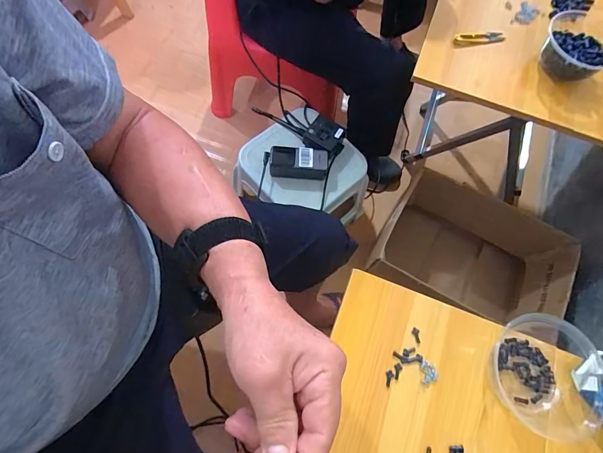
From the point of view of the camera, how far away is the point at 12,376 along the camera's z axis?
254 millimetres

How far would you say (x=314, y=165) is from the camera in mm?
799

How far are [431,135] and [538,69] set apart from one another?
0.53 metres

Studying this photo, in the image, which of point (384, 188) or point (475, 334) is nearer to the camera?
point (475, 334)

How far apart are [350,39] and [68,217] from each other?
695mm

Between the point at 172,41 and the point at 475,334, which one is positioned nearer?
the point at 475,334

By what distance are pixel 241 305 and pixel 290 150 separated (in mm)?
616

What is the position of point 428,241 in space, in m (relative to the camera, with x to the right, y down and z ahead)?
(0.389, 0.046, 1.079)

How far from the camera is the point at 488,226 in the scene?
0.99 meters

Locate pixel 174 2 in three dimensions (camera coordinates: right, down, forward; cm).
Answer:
(-52.0, -91.7, 143.5)

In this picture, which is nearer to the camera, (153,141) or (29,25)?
(29,25)

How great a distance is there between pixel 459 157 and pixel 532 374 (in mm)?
864

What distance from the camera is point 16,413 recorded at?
27.1cm

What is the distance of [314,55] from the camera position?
2.777ft

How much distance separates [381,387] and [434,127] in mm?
1034

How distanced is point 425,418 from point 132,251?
1.313 ft

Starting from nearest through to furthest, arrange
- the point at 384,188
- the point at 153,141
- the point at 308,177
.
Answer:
the point at 153,141
the point at 308,177
the point at 384,188

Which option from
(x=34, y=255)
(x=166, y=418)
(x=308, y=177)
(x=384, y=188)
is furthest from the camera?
(x=384, y=188)

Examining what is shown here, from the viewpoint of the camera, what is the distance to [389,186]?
1.13m

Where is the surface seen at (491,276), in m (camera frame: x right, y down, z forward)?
(0.546, 0.142, 1.006)

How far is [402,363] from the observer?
0.46 meters

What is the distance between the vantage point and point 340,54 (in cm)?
80.3

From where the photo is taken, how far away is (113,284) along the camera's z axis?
12.71 inches
